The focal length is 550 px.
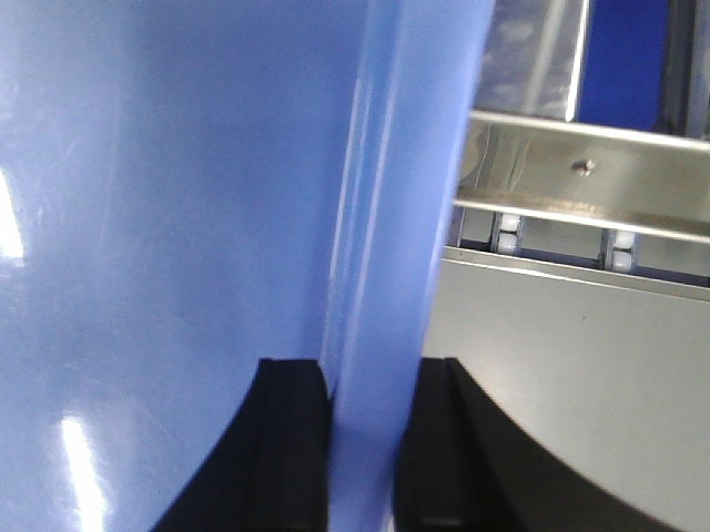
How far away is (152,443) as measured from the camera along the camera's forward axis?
0.600 ft

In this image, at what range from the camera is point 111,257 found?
0.169m

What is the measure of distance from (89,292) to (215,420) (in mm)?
58

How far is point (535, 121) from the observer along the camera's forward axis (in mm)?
189

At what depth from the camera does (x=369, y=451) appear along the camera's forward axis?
9.1 centimetres

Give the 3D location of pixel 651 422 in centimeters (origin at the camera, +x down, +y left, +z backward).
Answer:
(29.5, -50.0, -92.1)

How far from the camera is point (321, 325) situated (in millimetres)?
172

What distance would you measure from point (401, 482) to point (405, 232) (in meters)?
0.039

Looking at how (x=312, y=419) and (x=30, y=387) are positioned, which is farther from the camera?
(x=30, y=387)

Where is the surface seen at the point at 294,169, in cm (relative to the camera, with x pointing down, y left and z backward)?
(-2.4, 1.8, -16.3)

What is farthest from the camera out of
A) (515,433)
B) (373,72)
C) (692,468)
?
(692,468)

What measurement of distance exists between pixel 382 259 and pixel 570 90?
0.139m

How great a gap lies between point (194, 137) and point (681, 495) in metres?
1.152

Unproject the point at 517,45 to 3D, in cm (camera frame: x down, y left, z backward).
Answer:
(-7.1, -5.7, -19.1)

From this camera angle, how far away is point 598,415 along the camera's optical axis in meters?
0.900

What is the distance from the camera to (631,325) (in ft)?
2.969

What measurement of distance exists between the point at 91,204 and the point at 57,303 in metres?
0.035

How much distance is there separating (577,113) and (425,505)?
0.162 meters

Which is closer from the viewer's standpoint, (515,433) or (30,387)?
(515,433)

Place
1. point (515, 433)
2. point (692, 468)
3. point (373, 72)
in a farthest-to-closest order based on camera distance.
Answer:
point (692, 468) > point (373, 72) > point (515, 433)

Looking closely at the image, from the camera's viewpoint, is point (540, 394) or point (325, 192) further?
point (540, 394)

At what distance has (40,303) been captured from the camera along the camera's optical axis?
0.173 metres

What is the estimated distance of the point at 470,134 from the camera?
0.182 meters
